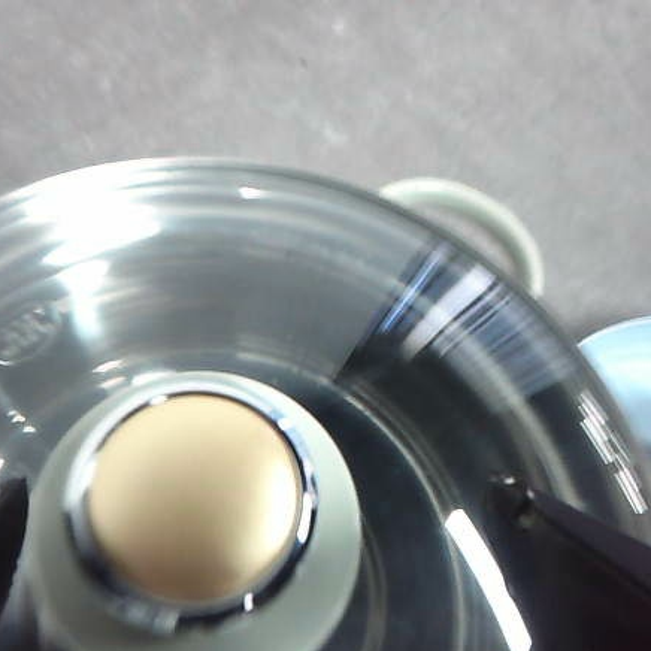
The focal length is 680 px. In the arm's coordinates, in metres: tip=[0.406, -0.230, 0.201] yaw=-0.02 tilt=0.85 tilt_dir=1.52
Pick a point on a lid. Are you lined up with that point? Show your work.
Lid: at (256, 387)
Going straight down, the gripper lands at: (258, 496)
Error right in the picture: about 0.000 m
Error up in the picture: about 0.022 m
Picture right, in the arm's axes = (cos(yaw), sin(yaw)) = (cos(-0.02), sin(-0.02)) = (1.000, -0.020)
Picture up, in the arm's axes = (-sin(yaw), cos(yaw)) = (0.020, 1.000)
Move = error right * picture right + error up * picture up = 0.000 * (1.000, -0.020) + 0.022 * (0.020, 1.000) = (0.000, 0.022) m
Target = tip + move = (0.406, -0.230) + (0.000, 0.022) = (0.406, -0.208) m
Length of the move = sqrt(0.000^2 + 0.022^2) = 0.022 m
Lined up (within 0.02 m)? 0.022 >= 0.02, so no
